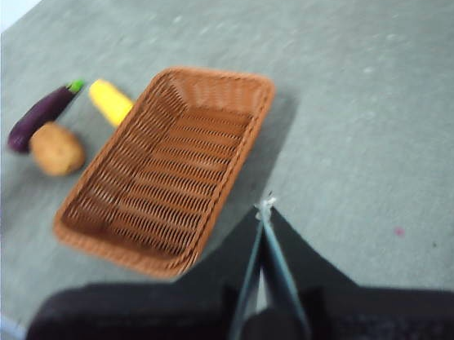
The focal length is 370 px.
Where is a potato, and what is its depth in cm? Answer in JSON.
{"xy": [57, 150], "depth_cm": 51.8}
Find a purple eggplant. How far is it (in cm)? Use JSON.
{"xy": [46, 111], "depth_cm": 60.2}
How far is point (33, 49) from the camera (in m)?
0.766
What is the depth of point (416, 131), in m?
0.483
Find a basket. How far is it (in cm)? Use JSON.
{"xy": [142, 209], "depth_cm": 47.4}
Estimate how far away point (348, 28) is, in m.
0.628
